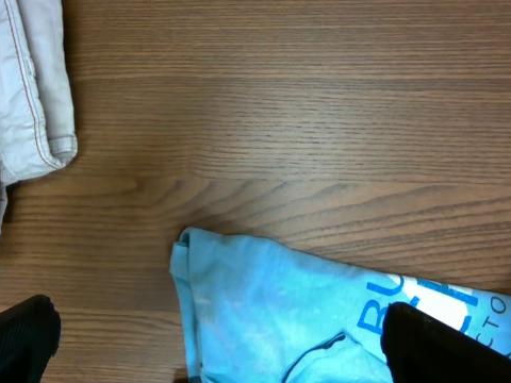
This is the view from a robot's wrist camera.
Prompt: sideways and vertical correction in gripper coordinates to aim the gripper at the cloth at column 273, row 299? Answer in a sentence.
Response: The in-plane displacement from the gripper axis to the cloth at column 273, row 299 amounts to 4.5 centimetres right and 13.6 centimetres down.

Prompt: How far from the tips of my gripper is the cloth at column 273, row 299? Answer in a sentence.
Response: The cloth at column 273, row 299 lies roughly 20.7 centimetres from the fingertips.

